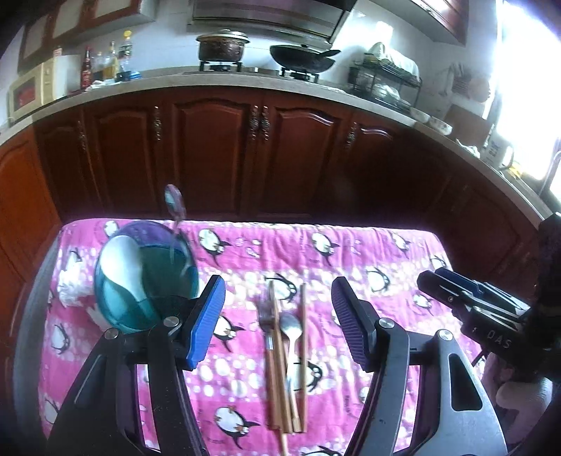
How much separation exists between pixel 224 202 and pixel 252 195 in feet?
0.453

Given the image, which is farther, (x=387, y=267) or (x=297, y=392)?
(x=387, y=267)

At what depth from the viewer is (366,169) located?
103.9 cm

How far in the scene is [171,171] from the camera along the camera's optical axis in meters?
0.851

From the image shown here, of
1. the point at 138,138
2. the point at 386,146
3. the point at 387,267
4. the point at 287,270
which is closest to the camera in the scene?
the point at 287,270

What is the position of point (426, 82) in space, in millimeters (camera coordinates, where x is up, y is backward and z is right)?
(1161, -1093, 1173)

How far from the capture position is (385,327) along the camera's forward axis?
7.3 cm

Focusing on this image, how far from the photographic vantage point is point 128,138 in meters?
0.691

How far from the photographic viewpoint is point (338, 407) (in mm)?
206

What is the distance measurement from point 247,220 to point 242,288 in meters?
0.813

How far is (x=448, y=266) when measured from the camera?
0.404 m

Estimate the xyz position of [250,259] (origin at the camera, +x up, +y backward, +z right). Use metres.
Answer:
(-0.048, -0.349, -0.044)

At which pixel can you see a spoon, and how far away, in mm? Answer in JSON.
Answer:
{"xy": [175, 206], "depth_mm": 195}

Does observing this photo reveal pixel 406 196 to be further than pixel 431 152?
Yes

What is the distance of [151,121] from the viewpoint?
67.8 centimetres

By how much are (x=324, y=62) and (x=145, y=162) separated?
0.931m

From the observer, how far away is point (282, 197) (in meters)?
1.070

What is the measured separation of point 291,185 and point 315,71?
0.605 metres
